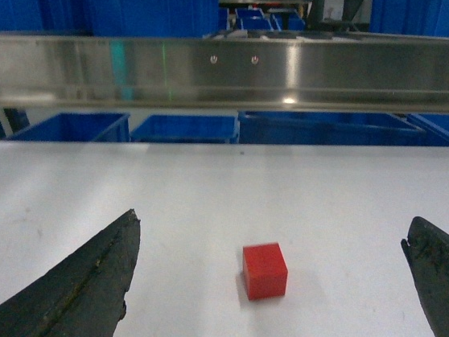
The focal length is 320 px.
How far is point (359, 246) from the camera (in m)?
0.361
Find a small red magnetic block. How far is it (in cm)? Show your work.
Pixel: (265, 270)
Opposite edges: (261, 244), (269, 298)
Apparent span = √((269 − 261)² + (298 − 244)²) = 55 px
Real span ≈ 4.9 cm
Distance from the camera = focal length × real span / apparent span = 320 × 4.9 / 55 = 28.5 cm
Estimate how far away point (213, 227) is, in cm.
38.2
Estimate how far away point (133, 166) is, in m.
0.491
